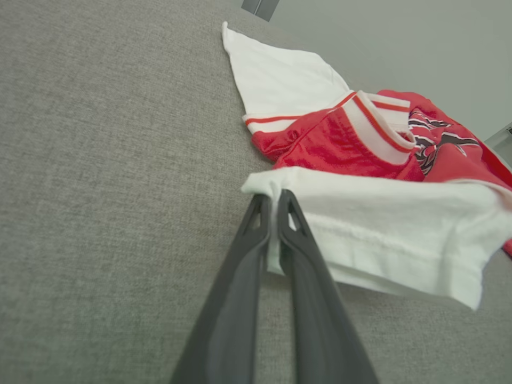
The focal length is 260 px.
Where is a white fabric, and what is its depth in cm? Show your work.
Location: (409, 235)
Edges: (367, 288), (387, 179)
Span in the image = √((387 − 367)² + (288 − 179)²) = 111 px
True span ≈ 5.1 cm
Depth = focal length × true span ÷ span in the image = 260 × 5.1 ÷ 111 = 11.9 cm
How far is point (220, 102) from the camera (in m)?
0.176
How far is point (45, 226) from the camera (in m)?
0.095
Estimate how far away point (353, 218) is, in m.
0.117
